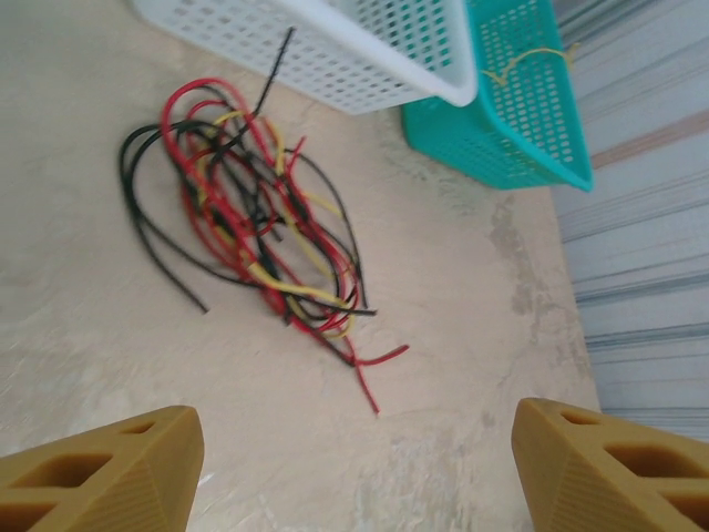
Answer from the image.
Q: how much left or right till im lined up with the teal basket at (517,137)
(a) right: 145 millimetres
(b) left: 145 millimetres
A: a
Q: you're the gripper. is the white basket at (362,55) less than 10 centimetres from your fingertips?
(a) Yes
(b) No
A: b
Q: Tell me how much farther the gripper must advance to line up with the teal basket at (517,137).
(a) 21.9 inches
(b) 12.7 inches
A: b
